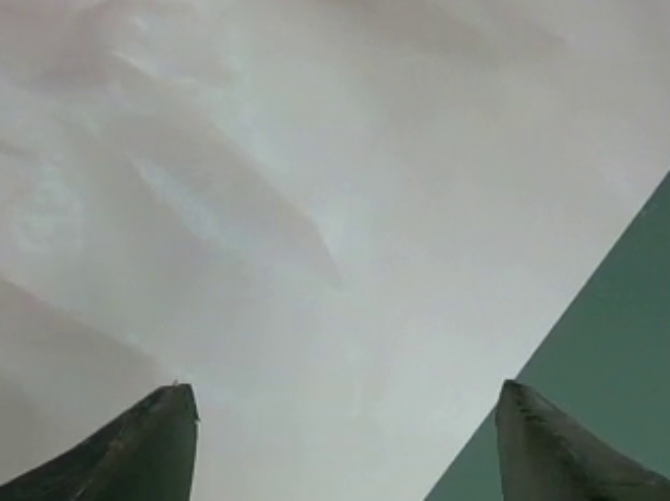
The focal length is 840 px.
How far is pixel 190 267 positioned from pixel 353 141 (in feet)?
0.20

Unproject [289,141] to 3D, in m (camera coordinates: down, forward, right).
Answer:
(-0.031, 0.241, -0.013)

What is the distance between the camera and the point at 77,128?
215 mm

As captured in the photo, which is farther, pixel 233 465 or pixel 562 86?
pixel 562 86

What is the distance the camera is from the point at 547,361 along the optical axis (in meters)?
0.29

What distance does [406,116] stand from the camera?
25.8 centimetres

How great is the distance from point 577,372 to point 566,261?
4.0cm

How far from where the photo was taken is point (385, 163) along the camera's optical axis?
0.26 m

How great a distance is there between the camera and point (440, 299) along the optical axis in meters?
0.27

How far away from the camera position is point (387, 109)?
255mm

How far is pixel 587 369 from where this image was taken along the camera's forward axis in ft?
0.97

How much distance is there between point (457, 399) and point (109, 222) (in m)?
0.12

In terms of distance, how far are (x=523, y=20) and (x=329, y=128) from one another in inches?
3.15

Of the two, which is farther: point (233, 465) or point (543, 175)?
point (543, 175)

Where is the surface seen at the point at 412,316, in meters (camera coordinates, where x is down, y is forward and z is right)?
(0.021, 0.262, 0.024)

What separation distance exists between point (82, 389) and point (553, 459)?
139mm

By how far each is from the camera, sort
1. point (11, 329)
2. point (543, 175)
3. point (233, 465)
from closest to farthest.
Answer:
1. point (11, 329)
2. point (233, 465)
3. point (543, 175)

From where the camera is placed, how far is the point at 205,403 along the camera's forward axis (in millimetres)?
232

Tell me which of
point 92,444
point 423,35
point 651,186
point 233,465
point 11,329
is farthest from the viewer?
point 651,186

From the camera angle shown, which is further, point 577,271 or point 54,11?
point 577,271

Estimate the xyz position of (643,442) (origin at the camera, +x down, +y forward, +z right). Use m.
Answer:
(0.072, 0.307, 0.115)

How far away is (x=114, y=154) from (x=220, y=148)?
2.9 centimetres

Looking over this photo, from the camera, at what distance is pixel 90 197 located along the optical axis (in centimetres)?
21.7
